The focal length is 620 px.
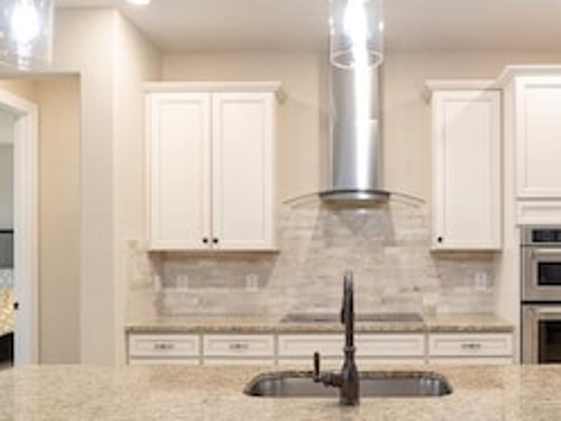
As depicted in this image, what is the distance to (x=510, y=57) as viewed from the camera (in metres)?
4.10

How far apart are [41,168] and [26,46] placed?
316cm

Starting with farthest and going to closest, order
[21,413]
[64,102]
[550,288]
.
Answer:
[64,102], [550,288], [21,413]

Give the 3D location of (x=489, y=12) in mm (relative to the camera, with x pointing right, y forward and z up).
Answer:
(1195, 3436, 1110)

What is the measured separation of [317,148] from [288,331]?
1350mm

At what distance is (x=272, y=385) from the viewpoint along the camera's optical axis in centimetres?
209

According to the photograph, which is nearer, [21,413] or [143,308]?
[21,413]

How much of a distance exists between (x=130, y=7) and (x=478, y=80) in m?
2.17

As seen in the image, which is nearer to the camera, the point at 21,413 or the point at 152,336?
the point at 21,413

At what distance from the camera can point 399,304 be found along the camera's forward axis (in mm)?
4055

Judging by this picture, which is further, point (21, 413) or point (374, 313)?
point (374, 313)

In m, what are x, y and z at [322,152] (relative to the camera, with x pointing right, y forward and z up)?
(0.31, 4.27, 0.38)

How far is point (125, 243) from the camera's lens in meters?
3.71

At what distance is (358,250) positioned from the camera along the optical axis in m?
4.15

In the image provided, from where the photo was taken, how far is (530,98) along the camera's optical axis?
3.45m

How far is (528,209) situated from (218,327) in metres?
1.91

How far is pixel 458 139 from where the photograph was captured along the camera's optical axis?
3771 mm

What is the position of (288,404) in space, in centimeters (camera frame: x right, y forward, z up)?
(3, 170, -54)

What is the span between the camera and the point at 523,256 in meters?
3.39

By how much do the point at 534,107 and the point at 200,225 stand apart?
84.0 inches

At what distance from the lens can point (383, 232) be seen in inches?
163

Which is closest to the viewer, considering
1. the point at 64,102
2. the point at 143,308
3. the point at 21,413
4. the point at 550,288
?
the point at 21,413

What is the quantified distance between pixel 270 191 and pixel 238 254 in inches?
21.0
